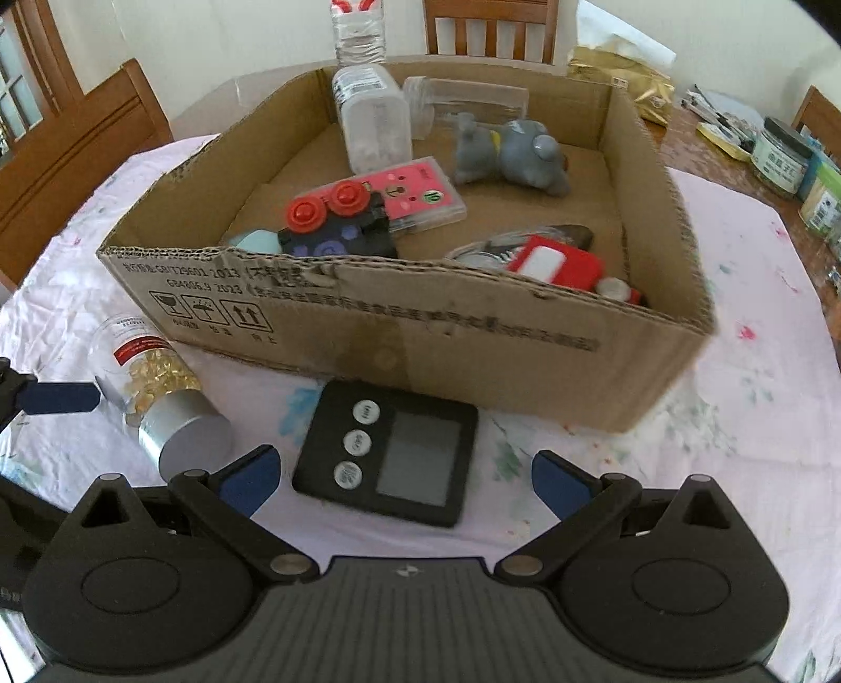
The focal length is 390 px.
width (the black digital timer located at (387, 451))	3 in
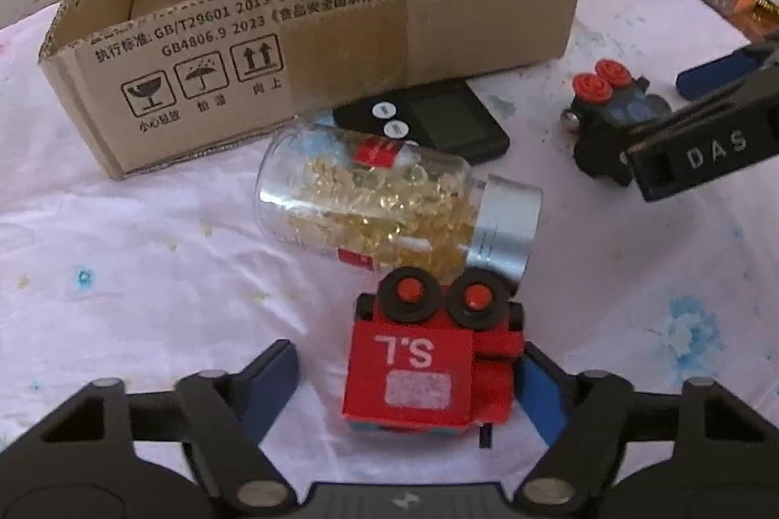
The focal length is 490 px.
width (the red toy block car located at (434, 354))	2 in
